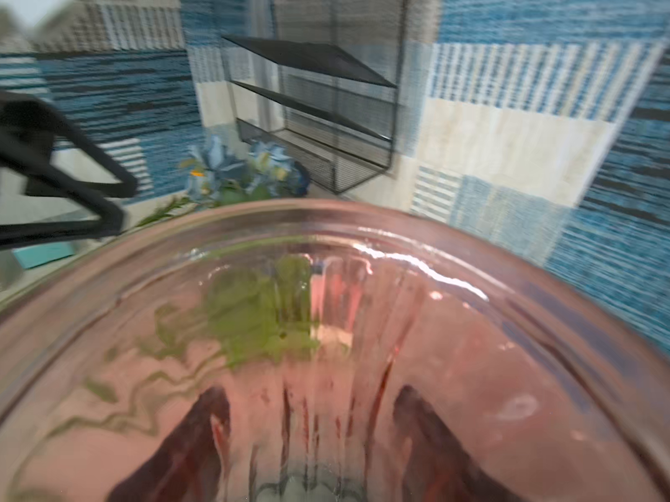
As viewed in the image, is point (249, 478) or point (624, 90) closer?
point (249, 478)

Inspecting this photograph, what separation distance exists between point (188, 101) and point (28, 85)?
0.838ft

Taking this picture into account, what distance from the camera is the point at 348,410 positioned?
12.8 cm

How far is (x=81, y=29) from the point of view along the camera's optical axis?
1.432ft

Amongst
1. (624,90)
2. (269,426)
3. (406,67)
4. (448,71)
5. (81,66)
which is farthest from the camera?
(81,66)

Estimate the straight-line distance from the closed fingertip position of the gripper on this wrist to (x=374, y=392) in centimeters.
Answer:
4.1

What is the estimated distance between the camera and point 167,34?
0.516 m

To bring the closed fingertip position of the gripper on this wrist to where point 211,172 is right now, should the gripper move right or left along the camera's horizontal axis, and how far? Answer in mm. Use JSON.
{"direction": "left", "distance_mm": 163}

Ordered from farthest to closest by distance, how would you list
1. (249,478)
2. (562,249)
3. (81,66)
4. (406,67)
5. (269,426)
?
(81,66) > (406,67) > (562,249) > (269,426) > (249,478)

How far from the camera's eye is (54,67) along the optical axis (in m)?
0.433

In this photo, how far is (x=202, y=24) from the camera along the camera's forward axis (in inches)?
21.46

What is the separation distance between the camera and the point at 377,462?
6.6 cm

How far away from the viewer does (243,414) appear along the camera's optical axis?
115 millimetres

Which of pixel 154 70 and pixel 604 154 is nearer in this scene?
pixel 604 154

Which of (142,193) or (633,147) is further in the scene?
(142,193)

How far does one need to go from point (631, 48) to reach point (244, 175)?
406 millimetres

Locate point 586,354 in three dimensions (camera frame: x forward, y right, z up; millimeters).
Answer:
(88, 72, -28)

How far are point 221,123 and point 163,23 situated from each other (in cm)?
19.6

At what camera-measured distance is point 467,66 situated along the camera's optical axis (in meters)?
0.369

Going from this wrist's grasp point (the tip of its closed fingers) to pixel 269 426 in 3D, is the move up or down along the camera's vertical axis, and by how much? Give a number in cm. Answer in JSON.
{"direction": "down", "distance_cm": 3.4}

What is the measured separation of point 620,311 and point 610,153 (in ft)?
0.536

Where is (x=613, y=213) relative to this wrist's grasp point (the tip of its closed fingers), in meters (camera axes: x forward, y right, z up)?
(0.227, 0.298, 0.086)

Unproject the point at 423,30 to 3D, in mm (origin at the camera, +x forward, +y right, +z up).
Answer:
(392, 117, 280)

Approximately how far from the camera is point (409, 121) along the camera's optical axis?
0.450m

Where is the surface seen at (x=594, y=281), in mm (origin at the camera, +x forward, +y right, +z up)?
(352, 295, -33)

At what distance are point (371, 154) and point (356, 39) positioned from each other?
0.531 feet

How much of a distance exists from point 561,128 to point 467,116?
10.2 centimetres
